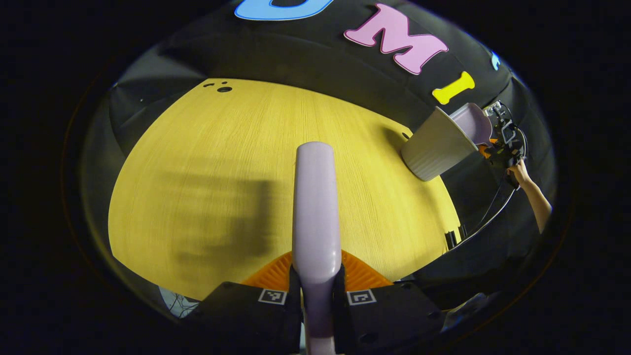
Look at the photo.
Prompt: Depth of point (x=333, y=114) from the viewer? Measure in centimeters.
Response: Around 45.2 cm.

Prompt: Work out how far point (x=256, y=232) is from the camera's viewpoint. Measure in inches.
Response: Roughly 7.8 in from the viewpoint.

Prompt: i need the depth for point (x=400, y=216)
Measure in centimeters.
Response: Around 32.3 cm.

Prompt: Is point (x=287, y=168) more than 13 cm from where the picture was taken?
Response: yep

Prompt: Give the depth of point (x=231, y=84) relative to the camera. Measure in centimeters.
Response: I'd say 37.3 cm.

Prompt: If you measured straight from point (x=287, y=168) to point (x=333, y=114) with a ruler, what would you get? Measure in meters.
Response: The distance is about 0.296 m.

